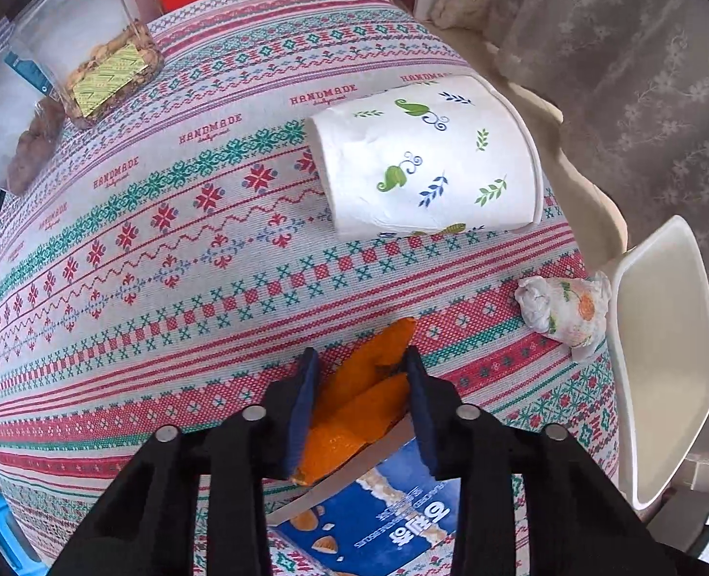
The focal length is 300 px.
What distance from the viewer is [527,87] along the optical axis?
460 mm

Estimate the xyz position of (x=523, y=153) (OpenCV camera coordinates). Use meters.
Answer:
(0.062, -0.049, 0.088)

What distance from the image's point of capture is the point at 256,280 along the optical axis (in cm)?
12.7

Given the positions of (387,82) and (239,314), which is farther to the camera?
(387,82)

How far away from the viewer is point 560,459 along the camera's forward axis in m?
0.053

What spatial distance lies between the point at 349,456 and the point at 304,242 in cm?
9.1

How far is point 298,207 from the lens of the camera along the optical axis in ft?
0.438

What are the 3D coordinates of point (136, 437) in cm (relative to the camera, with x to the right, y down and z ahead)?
(-11.3, 7.7, 10.9)

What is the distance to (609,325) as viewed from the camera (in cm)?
13.0

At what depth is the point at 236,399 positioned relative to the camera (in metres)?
0.117

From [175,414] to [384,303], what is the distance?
112mm

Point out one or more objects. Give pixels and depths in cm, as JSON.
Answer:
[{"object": "blue snack packet", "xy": [382, 525], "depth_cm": 9.1}, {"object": "crumpled printed wrapper", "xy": [561, 307], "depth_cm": 10.7}, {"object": "patterned tablecloth", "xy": [183, 273], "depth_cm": 12.6}]

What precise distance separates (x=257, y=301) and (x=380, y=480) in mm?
90

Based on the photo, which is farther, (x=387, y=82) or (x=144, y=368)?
(x=387, y=82)

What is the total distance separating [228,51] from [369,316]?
0.217m

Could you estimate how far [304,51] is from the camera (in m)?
0.155

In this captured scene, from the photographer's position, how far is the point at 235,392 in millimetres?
117
